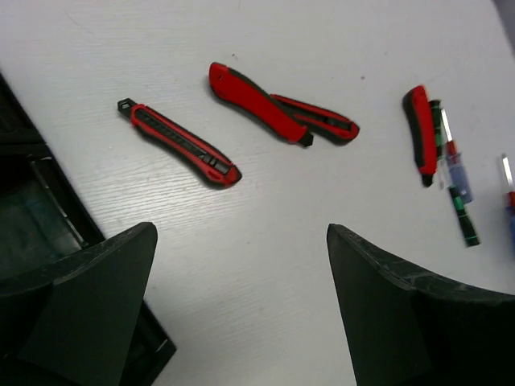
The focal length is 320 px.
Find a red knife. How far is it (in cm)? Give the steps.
Position in the image: (179, 142)
Edges: (122, 100), (237, 182)
Span in pixels = √((237 - 122)² + (182 - 100)²) = 141 px
Actual span ≈ 15.9 cm
Distance from the camera = focal length · actual span / span in pixels = 320 · 15.9 / 141 = 36.1 cm
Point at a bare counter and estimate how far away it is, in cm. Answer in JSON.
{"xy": [266, 265], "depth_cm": 38.5}
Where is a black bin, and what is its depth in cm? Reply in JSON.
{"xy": [32, 232], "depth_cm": 31.3}
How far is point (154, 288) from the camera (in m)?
0.341
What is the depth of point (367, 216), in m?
0.444
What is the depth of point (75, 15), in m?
0.366
